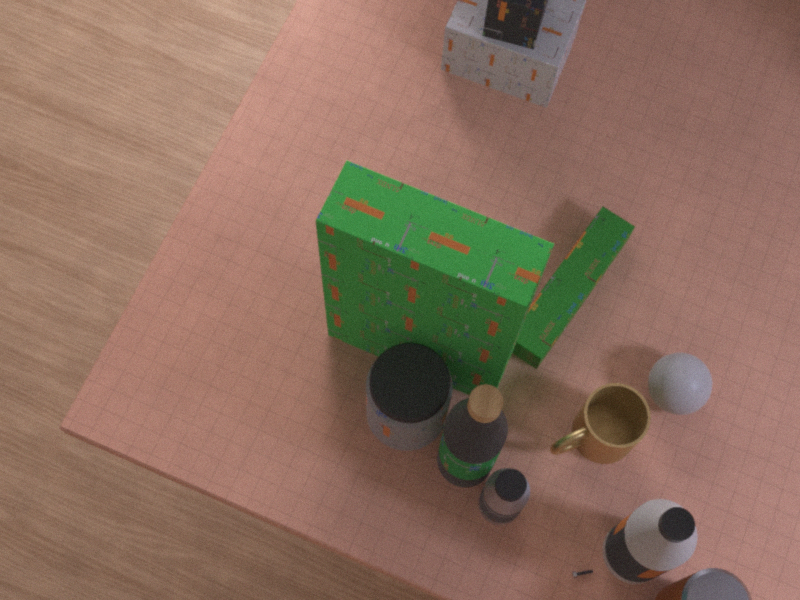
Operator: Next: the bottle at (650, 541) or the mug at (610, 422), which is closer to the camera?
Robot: bottle
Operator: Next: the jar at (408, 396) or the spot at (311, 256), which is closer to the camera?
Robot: jar at (408, 396)
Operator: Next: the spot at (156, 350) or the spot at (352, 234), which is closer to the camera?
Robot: spot at (352, 234)
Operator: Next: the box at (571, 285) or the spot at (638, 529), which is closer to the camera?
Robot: spot at (638, 529)
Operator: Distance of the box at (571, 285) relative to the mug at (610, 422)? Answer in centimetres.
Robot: 15.5
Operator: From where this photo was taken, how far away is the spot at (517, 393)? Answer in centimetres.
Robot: 119.8
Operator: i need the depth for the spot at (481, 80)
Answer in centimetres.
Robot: 132.7
